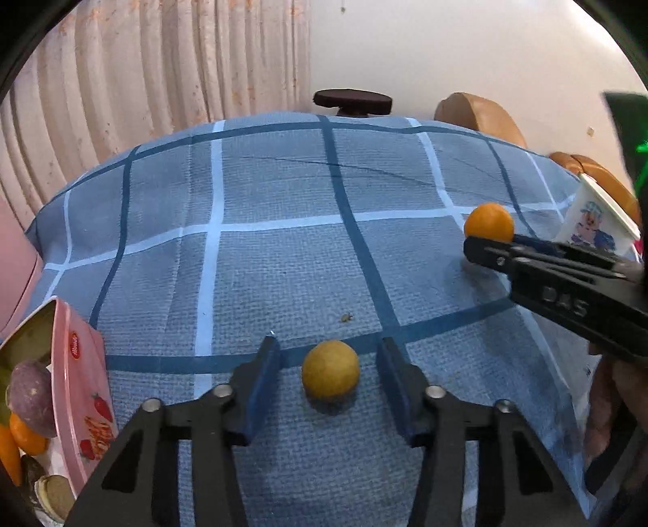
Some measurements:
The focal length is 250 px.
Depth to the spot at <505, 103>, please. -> 136.8 cm.
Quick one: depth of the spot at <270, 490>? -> 8.0 cm.
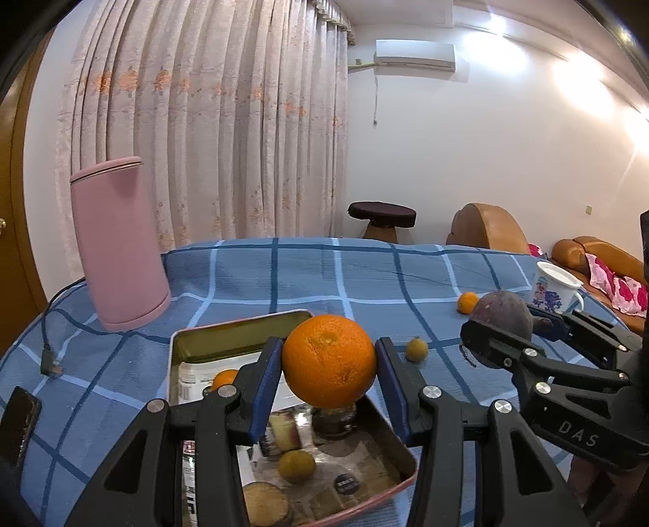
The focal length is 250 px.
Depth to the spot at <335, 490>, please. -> 13.2 cm.
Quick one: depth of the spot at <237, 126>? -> 112.0 cm.
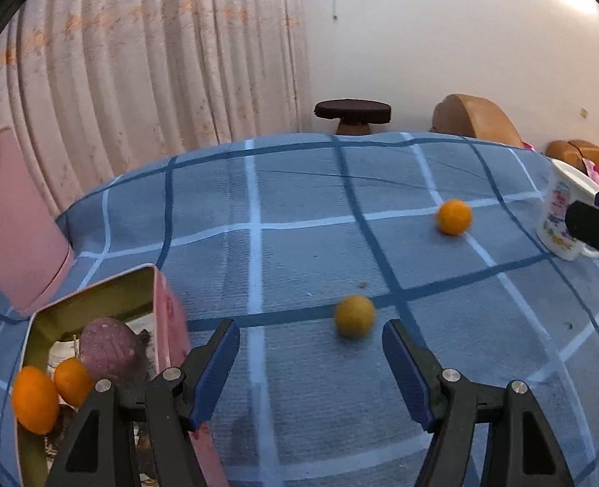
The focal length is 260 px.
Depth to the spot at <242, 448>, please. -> 10.4 cm.
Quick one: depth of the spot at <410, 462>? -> 8.8 cm.
